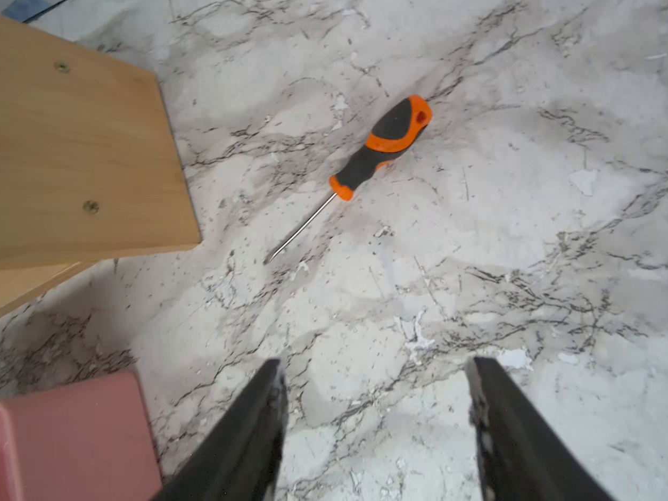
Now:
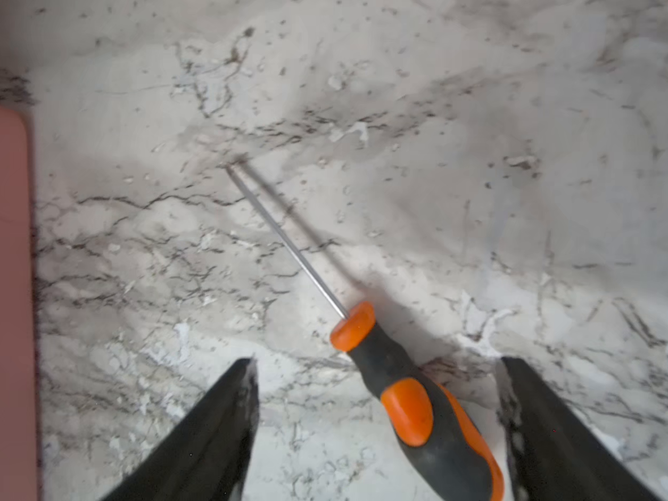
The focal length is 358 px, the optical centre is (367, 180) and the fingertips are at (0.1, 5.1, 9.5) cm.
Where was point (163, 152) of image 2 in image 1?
[212, 342]
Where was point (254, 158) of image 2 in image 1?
[259, 315]
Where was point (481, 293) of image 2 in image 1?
[402, 311]
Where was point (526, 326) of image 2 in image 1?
[434, 314]
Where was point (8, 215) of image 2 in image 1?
[138, 436]
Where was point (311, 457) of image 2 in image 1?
[370, 492]
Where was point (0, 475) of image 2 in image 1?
out of view
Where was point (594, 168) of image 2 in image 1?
[414, 214]
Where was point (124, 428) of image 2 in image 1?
out of view
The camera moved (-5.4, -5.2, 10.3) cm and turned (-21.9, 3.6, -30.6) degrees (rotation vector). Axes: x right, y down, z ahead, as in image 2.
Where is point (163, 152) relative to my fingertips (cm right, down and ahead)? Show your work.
In image 1: (212, 342)
Lens distortion: small, but non-square pixels can throw off triangulation
Depth by eye ≈ 15.0 cm
Right of the camera = (x - centre x) * depth / focal length = (163 - 367) * 15.0 / 358 = -8.5 cm
Down from the camera = (y - centre y) * depth / focal length = (152 - 180) * 15.0 / 358 = -1.2 cm
From the fingertips = (right, down, depth) - fingertips = (-8.5, -1.2, 15.0) - (0.1, 5.1, 9.5) = (-8.6, -6.3, 5.5) cm
Would closing now pinch that exact spot? no
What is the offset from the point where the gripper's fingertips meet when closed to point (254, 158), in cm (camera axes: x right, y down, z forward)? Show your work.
In image 1: (259, 315)
Lens distortion: small, but non-square pixels can throw off triangulation
Depth by eye ≈ 14.4 cm
Right of the camera = (x - centre x) * depth / focal length = (254 - 367) * 14.4 / 358 = -4.5 cm
Down from the camera = (y - centre y) * depth / focal length = (158 - 180) * 14.4 / 358 = -0.9 cm
From the fingertips = (right, down, depth) - fingertips = (-4.5, -0.9, 14.4) - (0.1, 5.1, 9.5) = (-4.6, -6.0, 4.9) cm
Would closing now pinch that exact spot? no
